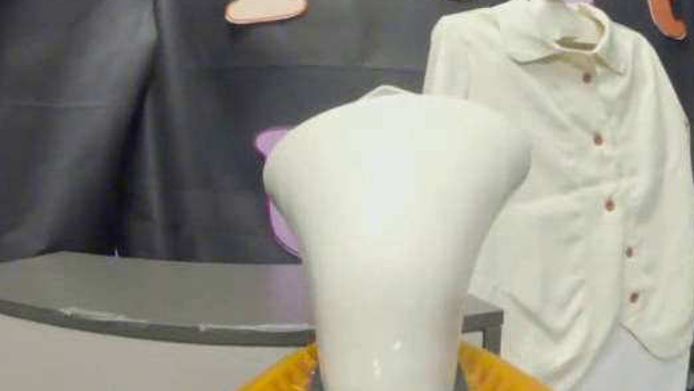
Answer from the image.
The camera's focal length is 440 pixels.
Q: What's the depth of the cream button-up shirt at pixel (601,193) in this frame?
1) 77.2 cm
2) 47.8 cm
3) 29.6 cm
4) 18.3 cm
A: 2
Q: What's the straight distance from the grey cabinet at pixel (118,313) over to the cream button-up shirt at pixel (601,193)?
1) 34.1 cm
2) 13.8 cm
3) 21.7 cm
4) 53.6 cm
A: 4
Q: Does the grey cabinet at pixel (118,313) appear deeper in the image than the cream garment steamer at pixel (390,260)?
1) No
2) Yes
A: 2
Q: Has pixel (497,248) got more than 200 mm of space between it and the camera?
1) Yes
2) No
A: 1
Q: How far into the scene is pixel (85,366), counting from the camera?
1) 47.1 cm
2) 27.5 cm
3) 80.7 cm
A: 2
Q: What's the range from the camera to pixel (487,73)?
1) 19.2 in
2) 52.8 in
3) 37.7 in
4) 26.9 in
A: 1
